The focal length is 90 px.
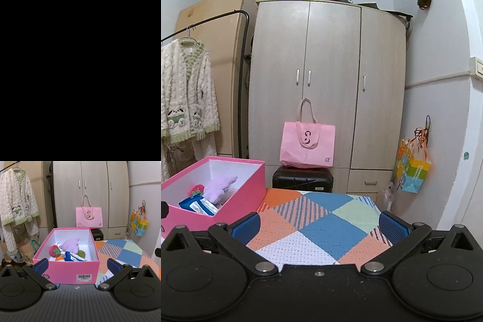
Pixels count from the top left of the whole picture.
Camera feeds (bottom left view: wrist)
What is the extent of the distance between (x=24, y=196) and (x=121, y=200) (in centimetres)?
128.2

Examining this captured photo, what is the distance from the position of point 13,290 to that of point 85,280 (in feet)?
0.884

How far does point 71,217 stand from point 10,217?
73.8 cm

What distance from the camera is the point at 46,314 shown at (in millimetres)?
34

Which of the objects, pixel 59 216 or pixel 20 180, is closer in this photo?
pixel 20 180

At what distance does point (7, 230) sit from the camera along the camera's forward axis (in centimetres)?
70.2

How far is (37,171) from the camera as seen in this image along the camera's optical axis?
0.883m

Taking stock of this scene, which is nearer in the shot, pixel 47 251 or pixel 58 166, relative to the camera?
pixel 47 251

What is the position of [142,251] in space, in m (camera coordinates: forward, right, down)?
(0.470, 0.379, 0.063)

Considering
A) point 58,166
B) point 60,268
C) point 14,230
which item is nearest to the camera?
point 60,268

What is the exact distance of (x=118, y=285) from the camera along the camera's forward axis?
0.059 metres

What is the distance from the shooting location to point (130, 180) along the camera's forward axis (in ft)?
3.282

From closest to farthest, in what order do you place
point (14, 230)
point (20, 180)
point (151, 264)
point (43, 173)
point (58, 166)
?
point (151, 264)
point (20, 180)
point (58, 166)
point (43, 173)
point (14, 230)

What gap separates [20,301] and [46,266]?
0.089 metres

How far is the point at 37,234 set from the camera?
1250 millimetres

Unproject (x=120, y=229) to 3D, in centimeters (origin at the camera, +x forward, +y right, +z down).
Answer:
(133.3, 61.9, -18.8)

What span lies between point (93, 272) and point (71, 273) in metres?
0.067

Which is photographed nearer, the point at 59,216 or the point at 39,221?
the point at 59,216

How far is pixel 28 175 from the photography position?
2.876 ft

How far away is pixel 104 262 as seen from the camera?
40.7cm

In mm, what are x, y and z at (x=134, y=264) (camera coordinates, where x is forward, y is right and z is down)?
(377, 259, 110)

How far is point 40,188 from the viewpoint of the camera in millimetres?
1008

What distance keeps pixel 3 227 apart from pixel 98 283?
36.46 inches
